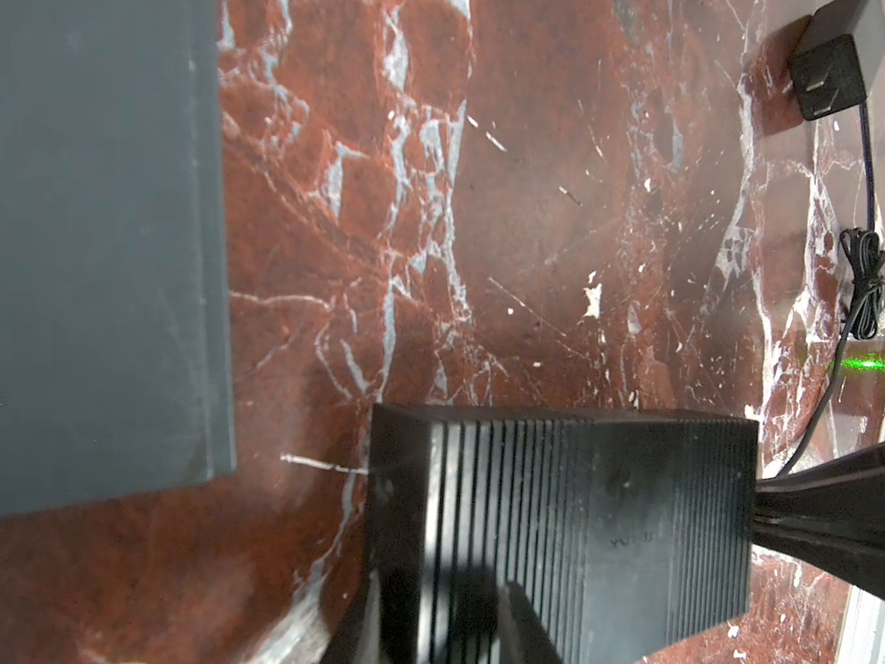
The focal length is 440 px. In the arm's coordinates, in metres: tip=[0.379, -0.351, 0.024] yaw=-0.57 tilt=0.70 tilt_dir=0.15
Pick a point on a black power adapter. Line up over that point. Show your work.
Black power adapter: at (833, 64)
Where the gripper would land: (440, 612)
Gap right in the picture ≈ 0.229 m
Gap up in the picture ≈ 0.182 m
Picture right, in the arm's axes = (cos(yaw), sin(yaw)) = (cos(-0.57), sin(-0.57)) = (0.842, -0.540)
Picture up, in the arm's axes = (-sin(yaw), cos(yaw)) = (0.540, 0.842)
Move = gap right × picture right + gap up × picture up = 0.229 × (0.842, -0.540) + 0.182 × (0.540, 0.842) = (0.291, 0.030) m
Goal = tip + move = (0.379, -0.351) + (0.291, 0.030) = (0.670, -0.321) m
Length of the move = √(0.291² + 0.030²) = 0.293 m
Already lined up (within 0.02 m)? 0.293 ≥ 0.02, so no
